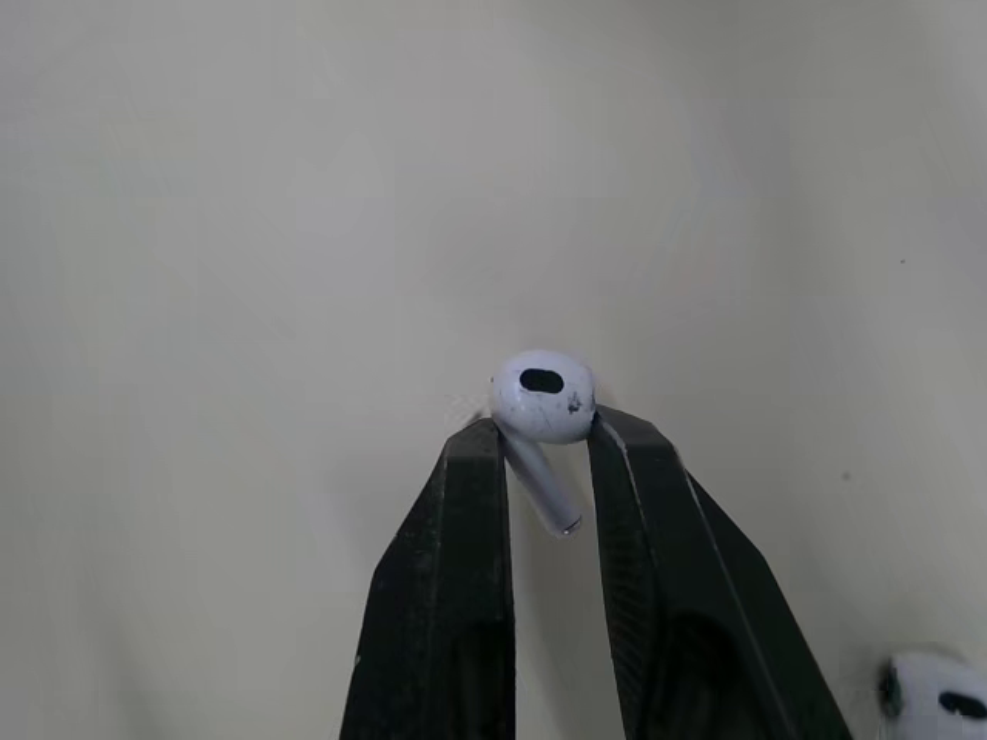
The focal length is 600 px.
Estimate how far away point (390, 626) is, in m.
0.061
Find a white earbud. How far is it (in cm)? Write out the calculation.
Position in the image: (543, 400)
Edges: (542, 350), (542, 521)
Apparent size = 521 - 350 = 171 px
Physical size ≈ 2.8 cm
Distance = focal length * physical size / apparent size = 600 * 2.8 / 171 = 9.8 cm
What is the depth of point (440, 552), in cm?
6.6
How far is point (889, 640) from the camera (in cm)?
10.4
